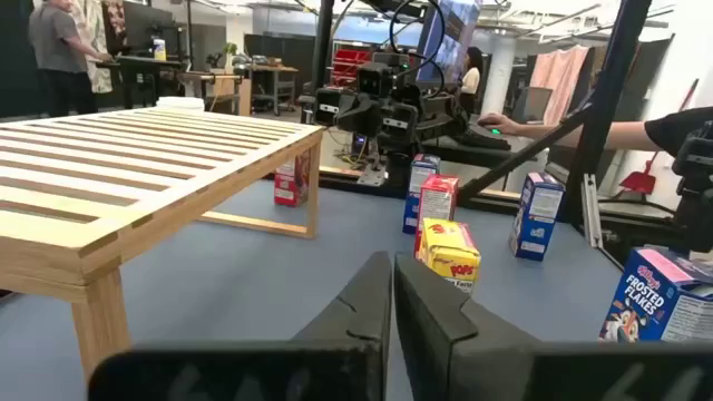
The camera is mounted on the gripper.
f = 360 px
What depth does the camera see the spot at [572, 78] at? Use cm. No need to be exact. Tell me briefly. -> I'd estimate 452 cm.
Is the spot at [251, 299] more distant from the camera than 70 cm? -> no
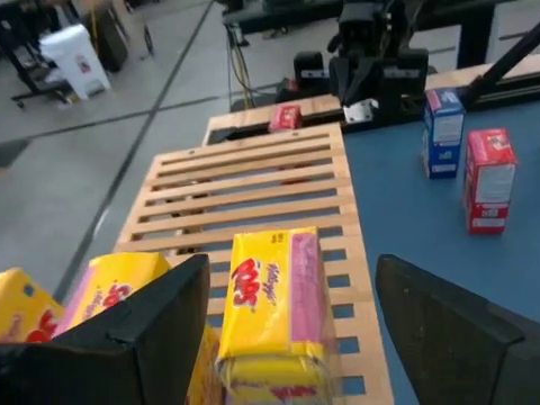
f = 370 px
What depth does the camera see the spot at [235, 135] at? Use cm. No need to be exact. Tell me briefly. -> I'd estimate 80 cm.
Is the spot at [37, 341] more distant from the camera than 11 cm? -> yes
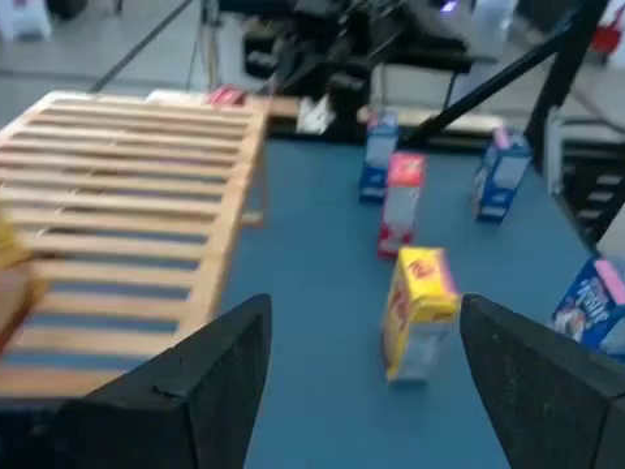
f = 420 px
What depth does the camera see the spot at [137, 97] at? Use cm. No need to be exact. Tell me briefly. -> I'd estimate 280 cm.
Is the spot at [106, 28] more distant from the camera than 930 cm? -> no
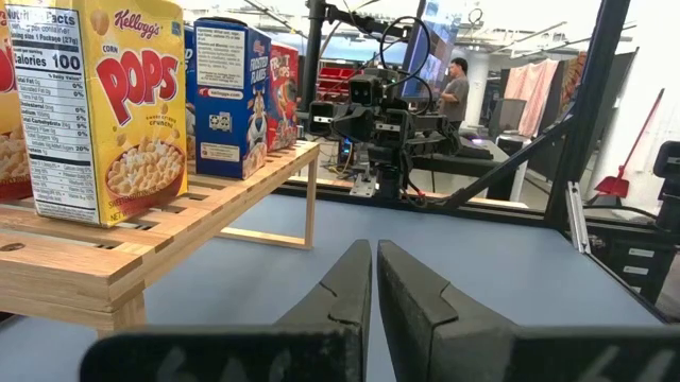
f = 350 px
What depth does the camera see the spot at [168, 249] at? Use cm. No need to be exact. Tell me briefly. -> I'd estimate 18 cm.
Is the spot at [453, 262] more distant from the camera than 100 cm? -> no
